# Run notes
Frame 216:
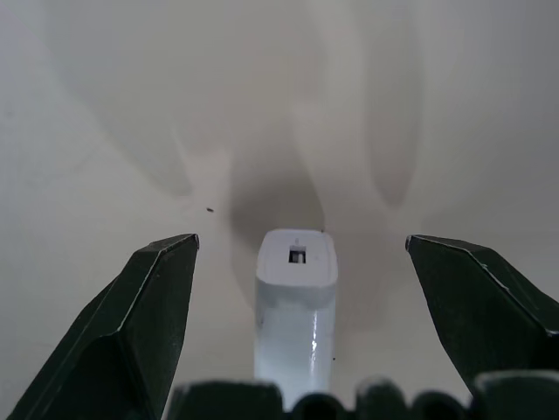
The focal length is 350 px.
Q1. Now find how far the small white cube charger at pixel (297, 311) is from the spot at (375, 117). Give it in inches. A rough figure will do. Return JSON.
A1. {"estimate_in": 3}

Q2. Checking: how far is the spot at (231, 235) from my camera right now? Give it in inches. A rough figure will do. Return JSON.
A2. {"estimate_in": 5}

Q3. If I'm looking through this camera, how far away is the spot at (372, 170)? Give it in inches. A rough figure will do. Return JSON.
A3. {"estimate_in": 5}

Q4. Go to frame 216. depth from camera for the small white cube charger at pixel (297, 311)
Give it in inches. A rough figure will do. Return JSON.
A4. {"estimate_in": 4}

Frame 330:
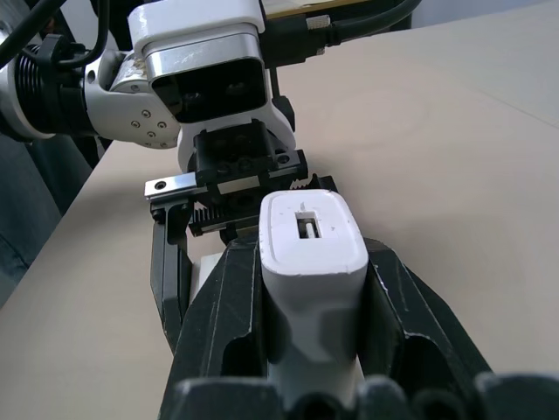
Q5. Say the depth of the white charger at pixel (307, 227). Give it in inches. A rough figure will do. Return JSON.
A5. {"estimate_in": 3}

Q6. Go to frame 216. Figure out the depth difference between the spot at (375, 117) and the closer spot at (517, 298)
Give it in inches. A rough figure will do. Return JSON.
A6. {"estimate_in": 2}

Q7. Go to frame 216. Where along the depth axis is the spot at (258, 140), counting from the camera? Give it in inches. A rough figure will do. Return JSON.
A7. {"estimate_in": 5}

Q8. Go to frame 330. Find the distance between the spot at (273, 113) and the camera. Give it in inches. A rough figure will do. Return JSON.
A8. {"estimate_in": 6}

